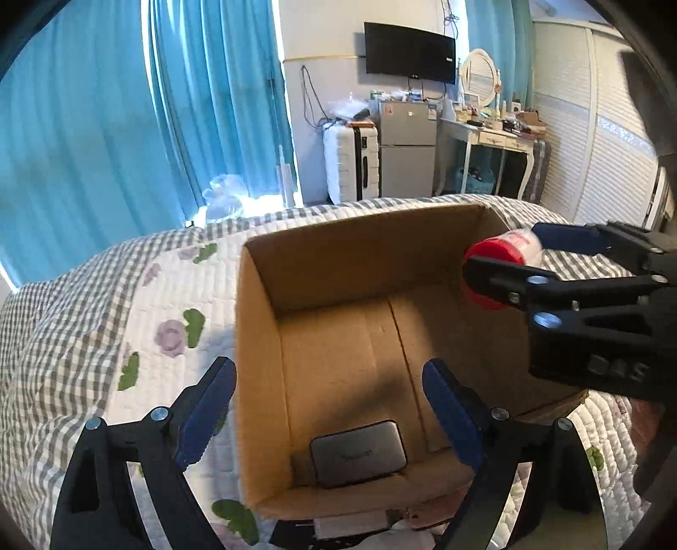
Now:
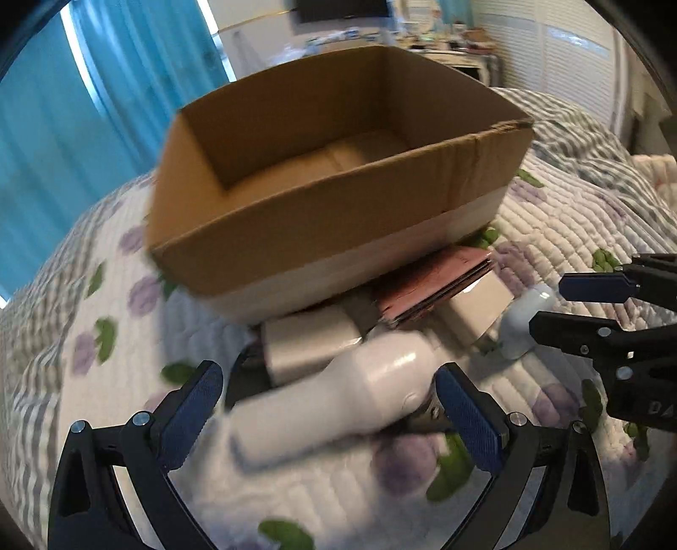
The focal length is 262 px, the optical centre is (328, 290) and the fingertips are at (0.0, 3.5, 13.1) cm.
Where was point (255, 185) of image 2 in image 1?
[310, 332]
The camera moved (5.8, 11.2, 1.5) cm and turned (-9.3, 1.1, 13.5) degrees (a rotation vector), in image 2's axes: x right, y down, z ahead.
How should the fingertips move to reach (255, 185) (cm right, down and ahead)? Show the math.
Match in image 1: (310, 332)
Lens distortion: too large to triangulate
Depth ≈ 24.9 cm
Right of the camera ≈ -7.6 cm
Down from the camera ≈ -10.8 cm
From the fingertips = (right, down, depth) - fingertips = (-7.6, -10.8, 24.9) - (0.0, 3.5, 13.1) = (-7.6, -14.3, 11.8) cm
Between the fingers? no
